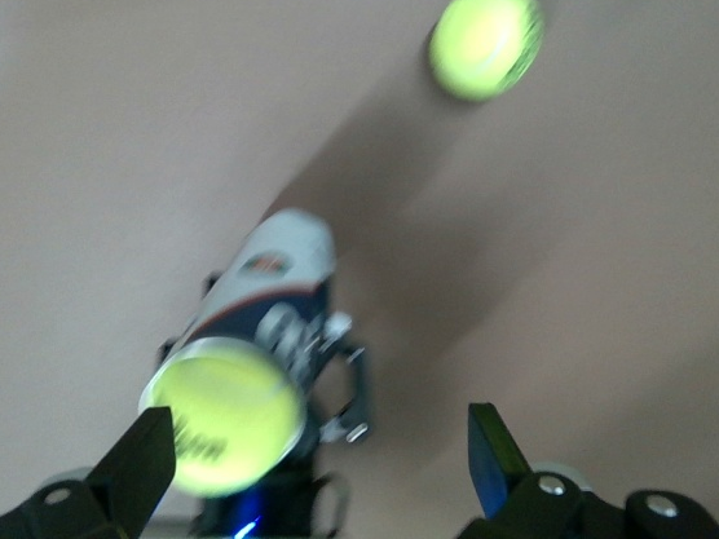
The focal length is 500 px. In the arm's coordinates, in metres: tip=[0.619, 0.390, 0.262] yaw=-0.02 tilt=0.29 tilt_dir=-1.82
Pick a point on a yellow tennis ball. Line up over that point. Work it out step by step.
Yellow tennis ball: pixel (485, 40)
Going straight down, the gripper lands at: (359, 179)
Gap right in the image ≈ 0.081 m
Gap up in the image ≈ 0.108 m
Image right, in the arm's axes = (cos(yaw), sin(yaw)) = (cos(-0.02), sin(-0.02)) = (1.000, -0.020)
Image up, in the arm's axes = (-sin(yaw), cos(yaw)) = (0.020, 1.000)
Move = gap right × image right + gap up × image up = 0.081 × (1.000, -0.020) + 0.108 × (0.020, 1.000) = (0.083, 0.106) m
Goal = tip + move = (0.619, 0.390) + (0.083, 0.106) = (0.702, 0.496) m
Length of the move = √(0.083² + 0.106²) = 0.135 m
Already lined up (within 0.02 m)? 0.135 ≥ 0.02, so no
